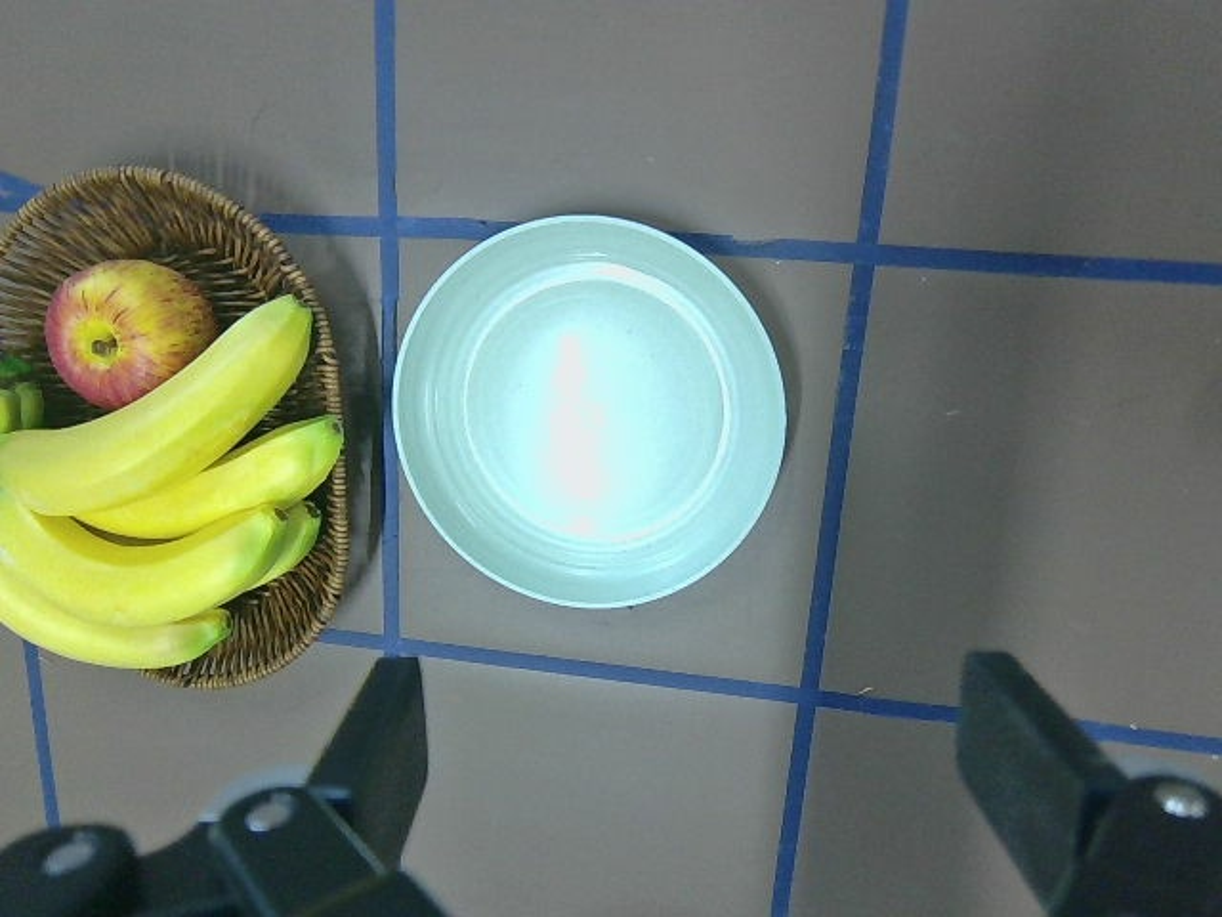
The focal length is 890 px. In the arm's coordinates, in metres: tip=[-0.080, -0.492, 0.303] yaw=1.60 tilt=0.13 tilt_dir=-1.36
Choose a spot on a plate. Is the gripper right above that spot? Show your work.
Plate: at (587, 392)
Going straight down, the gripper lands at: (739, 400)
Gap right in the picture: about -0.077 m
Gap up in the picture: about 0.003 m
Picture right, in the arm's axes = (cos(yaw), sin(yaw)) = (cos(1.60), sin(1.60)) = (-0.029, 1.000)
Picture up, in the arm's axes = (-sin(yaw), cos(yaw)) = (-1.000, -0.029)
Move = gap right * picture right + gap up * picture up = -0.077 * (-0.029, 1.000) + 0.003 * (-1.000, -0.029) = (-0.001, -0.077) m
New position = tip + move = (-0.080, -0.492) + (-0.001, -0.077) = (-0.081, -0.569) m
Length of the move = sqrt((-0.001)^2 + (-0.077)^2) = 0.077 m
Lined up (within 0.02 m)? 0.077 >= 0.02, so no
